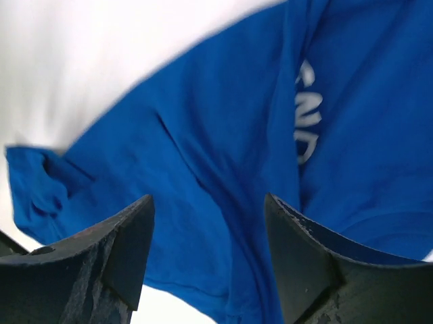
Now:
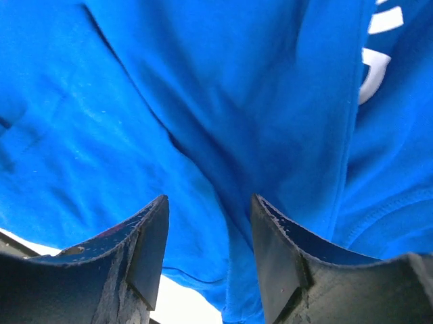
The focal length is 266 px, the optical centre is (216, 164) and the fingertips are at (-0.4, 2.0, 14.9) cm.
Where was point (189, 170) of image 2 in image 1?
[209, 205]
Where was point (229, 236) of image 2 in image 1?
[232, 252]
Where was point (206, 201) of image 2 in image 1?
[217, 225]
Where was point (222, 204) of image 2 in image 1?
[229, 226]
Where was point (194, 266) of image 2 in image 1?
[207, 282]
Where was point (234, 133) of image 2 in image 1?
[237, 182]
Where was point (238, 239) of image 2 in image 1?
[240, 256]
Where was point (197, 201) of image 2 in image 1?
[211, 226]
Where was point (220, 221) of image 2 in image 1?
[227, 240]
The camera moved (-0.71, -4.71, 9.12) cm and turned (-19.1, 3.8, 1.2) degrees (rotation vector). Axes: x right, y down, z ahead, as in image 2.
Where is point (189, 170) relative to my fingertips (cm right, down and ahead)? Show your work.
Match in image 1: (209, 205)
Lens distortion: small
Corrected for the turn = (209, 205) rotated by (19.1, -3.8, -1.2) degrees = (191, 116)
Parallax in y = 116 − 170 = -54 px
Pixels from centre = 116 − 164 = -48 px
Depth = (focal length × move down − pixels from centre × move ahead) / parallax = (266 × (-4.71) − (-48) × 9.12) / (-54) = (-1252.86 − (-437.76)) / (-54) = -815.1 / (-54) = 15.1 cm
Right of the camera = (x − centre x) × depth / focal length = (189 − 216) × 15.1 / 266 = -1.5 cm
Down from the camera = (y − centre y) × depth / focal length = (170 − 164) × 15.1 / 266 = 0.3 cm
From the fingertips = (right, down, depth) − fingertips = (-1.5, 0.3, 15.1) − (-0.4, 2.0, 14.9) = (-1.1, -1.7, 0.2) cm
Between the fingers? maybe
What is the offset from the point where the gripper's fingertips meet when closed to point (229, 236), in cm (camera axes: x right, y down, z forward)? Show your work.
Match in image 1: (232, 252)
Lens distortion: small
Corrected for the turn = (232, 252) rotated by (19.1, -3.8, -1.2) degrees = (215, 160)
Parallax in y = 160 − 236 = -76 px
Pixels from centre = 160 − 164 = -4 px
Depth = (focal length × move down − pixels from centre × move ahead) / parallax = (266 × (-4.71) − (-4) × 9.12) / (-76) = (-1252.86 − (-36.48)) / (-76) = -1216.38 / (-76) = 16.0 cm
Right of the camera = (x − centre x) × depth / focal length = (229 − 216) × 16.0 / 266 = 0.8 cm
Down from the camera = (y − centre y) × depth / focal length = (236 − 164) × 16.0 / 266 = 4.3 cm
From the fingertips = (right, down, depth) − fingertips = (0.8, 4.3, 16.0) − (-0.4, 2.0, 14.9) = (1.2, 2.3, 1.1) cm
Between the fingers? no
